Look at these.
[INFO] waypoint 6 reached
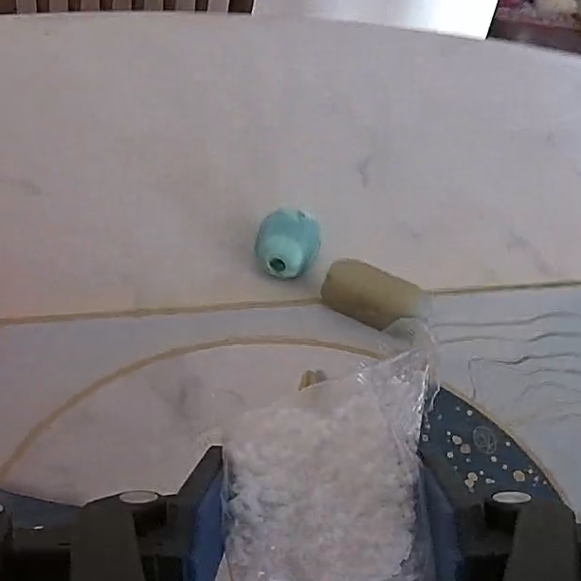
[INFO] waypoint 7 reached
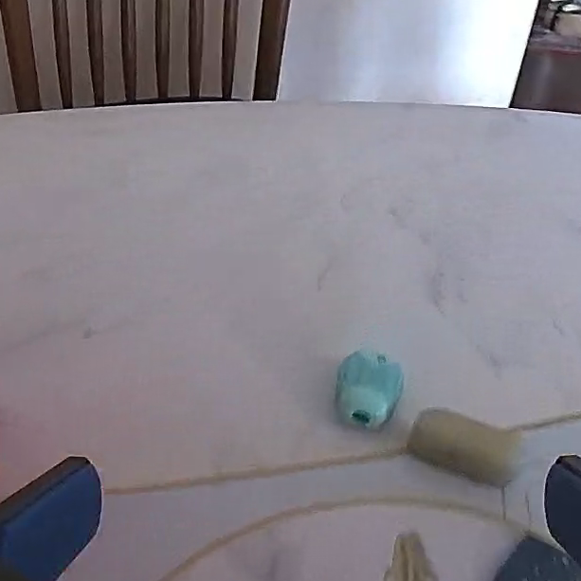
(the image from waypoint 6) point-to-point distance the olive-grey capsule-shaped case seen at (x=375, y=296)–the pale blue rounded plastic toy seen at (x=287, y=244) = 0.049 m
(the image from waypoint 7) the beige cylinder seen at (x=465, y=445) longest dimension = 0.050 m
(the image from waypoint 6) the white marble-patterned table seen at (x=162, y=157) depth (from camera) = 0.396 m
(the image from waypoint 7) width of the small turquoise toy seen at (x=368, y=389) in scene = 0.030 m
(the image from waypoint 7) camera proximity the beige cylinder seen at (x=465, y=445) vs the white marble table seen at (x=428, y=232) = The beige cylinder
